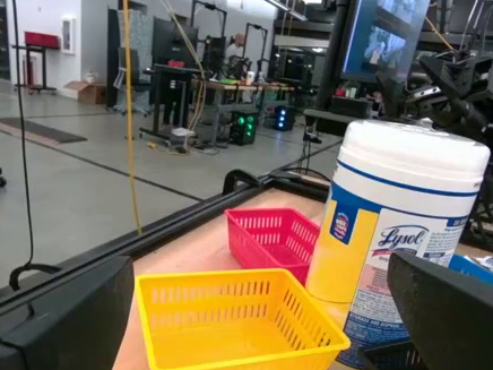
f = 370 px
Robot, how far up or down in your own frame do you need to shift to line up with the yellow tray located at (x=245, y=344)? 182 millimetres down.
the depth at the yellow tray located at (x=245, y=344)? 336 millimetres.
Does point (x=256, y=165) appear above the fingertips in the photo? Yes.
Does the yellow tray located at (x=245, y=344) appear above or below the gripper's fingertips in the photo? Below.
